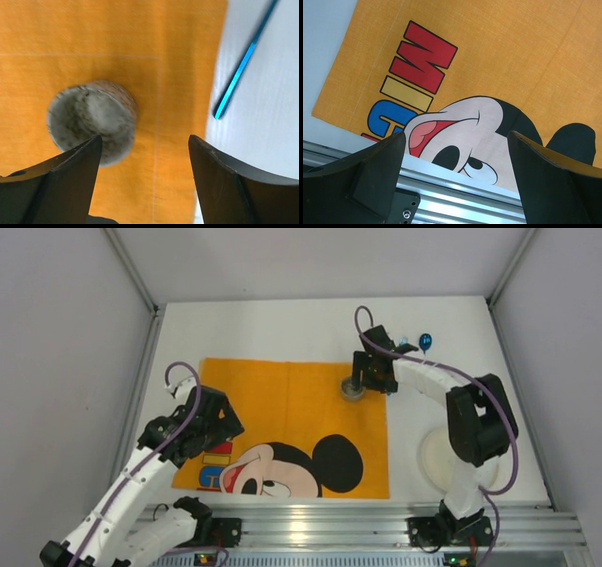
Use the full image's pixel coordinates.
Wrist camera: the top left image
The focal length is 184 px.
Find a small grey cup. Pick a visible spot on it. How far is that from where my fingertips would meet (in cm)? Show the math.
Where the fingertips would meet: at (144, 138), depth ≈ 14.9 cm
Small grey cup: at (91, 121), depth ≈ 17.8 cm
Forward = object depth − fingertip depth = 17.8 − 14.9 = 2.9 cm
Right of the fingertips ≈ -5.3 cm
Down from the fingertips ≈ -1.2 cm
Total distance = √(forward² + right² + down²) = √(2.9² + (-5.3)² + (-1.2)²) = 6.2 cm
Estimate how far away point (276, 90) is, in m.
0.157
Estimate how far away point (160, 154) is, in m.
0.189
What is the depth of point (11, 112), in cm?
18.7
